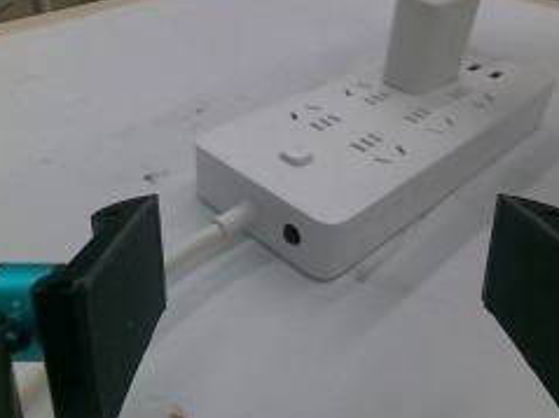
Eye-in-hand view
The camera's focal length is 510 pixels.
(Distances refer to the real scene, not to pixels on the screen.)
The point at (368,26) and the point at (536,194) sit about 25.9 cm from each other.
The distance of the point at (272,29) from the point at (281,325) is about 32.4 cm.
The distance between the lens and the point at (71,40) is 40.2 cm.
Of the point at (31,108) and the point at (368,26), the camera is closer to the point at (31,108).
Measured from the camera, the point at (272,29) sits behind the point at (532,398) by 27.6 cm.
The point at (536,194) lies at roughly 25.9 cm from the camera.
